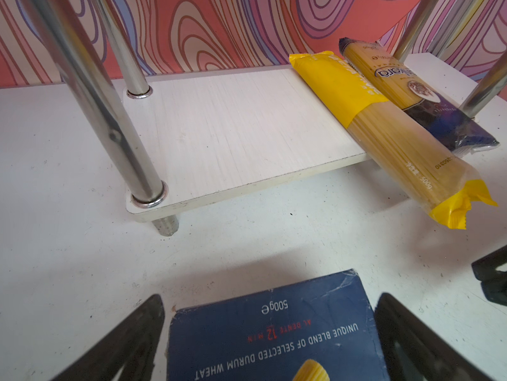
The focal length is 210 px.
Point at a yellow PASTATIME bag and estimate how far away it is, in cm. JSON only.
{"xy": [432, 175], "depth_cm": 21.1}
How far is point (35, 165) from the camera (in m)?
0.28
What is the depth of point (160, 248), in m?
0.23
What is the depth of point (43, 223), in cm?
23.5
